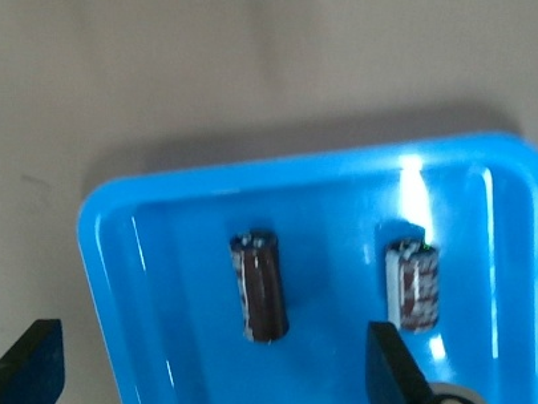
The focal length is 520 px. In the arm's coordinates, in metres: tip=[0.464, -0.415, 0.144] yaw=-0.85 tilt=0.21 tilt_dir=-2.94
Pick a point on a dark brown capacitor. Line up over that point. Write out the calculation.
Dark brown capacitor: pixel (257, 247)
Going straight down, the gripper lands at: (255, 191)
Gap right in the image ≈ 0.003 m
Gap up in the image ≈ -0.024 m
Image right, in the arm's axes = (cos(yaw), sin(yaw)) = (cos(-0.85), sin(-0.85)) = (0.660, -0.751)
Image up, in the arm's axes = (-sin(yaw), cos(yaw)) = (0.751, 0.660)
Move = gap right · image right + gap up · image up = 0.003 · (0.660, -0.751) + (-0.024) · (0.751, 0.660) = (-0.016, -0.018) m
Goal = tip + move = (0.464, -0.415) + (-0.016, -0.018) = (0.448, -0.433) m
Distance to move = √((-0.016)² + (-0.018)²) = 0.024 m
Lined up before the move (within 0.02 m)? 0.024 ≥ 0.02, so no
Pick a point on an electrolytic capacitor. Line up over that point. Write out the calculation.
Electrolytic capacitor: pixel (409, 258)
Going straight down, the gripper lands at: (255, 191)
Gap right in the image ≈ 0.086 m
Gap up in the image ≈ -0.028 m
Image right, in the arm's axes = (cos(yaw), sin(yaw)) = (cos(-0.85), sin(-0.85)) = (0.660, -0.751)
Image up, in the arm's axes = (-sin(yaw), cos(yaw)) = (0.751, 0.660)
Move = gap right · image right + gap up · image up = 0.086 · (0.660, -0.751) + (-0.028) · (0.751, 0.660) = (0.036, -0.083) m
Goal = tip + move = (0.464, -0.415) + (0.036, -0.083) = (0.500, -0.498) m
Distance to move = √(0.036² + (-0.083)²) = 0.090 m
Lined up before the move (within 0.02 m)? 0.090 ≥ 0.02, so no
